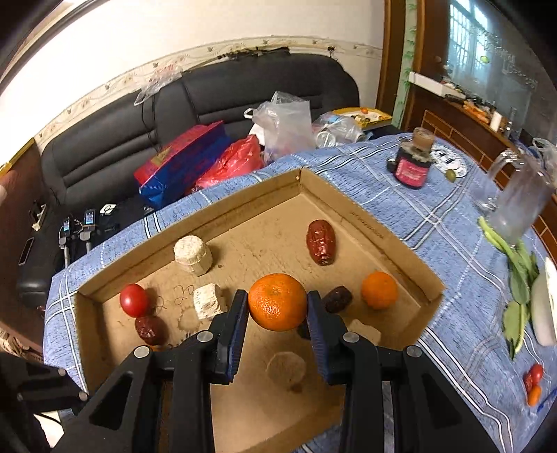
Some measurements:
<question>Estimate the distance between the camera and the surface at (344,85). Use inches. Roughly is fine. Say it as you would aloud.</question>
<answer>Thirty-five inches.</answer>
<question>Is the surface at (351,332) or the surface at (102,161) the nearer one?</question>
<answer>The surface at (351,332).</answer>
<question>depth of the surface at (146,87)
Use inches. Roughly is fine. Say it as you would aloud.</question>
<answer>Twenty-five inches.</answer>
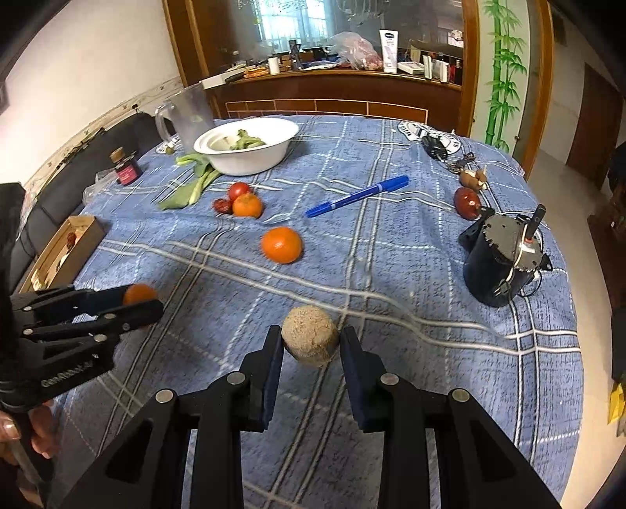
<question>Estimate the distance between the camera and the surface at (416,157). Use inches. Roughly is fine. Say it as you would aloud.</question>
<answer>Twelve inches.</answer>
<question>Is the surface at (457,271) or the surface at (348,413) the nearer one?</question>
<answer>The surface at (348,413).</answer>
<question>depth of the surface at (236,263)
Use inches. Roughly is fine. Say it as you would aloud.</question>
<answer>Eight inches.</answer>
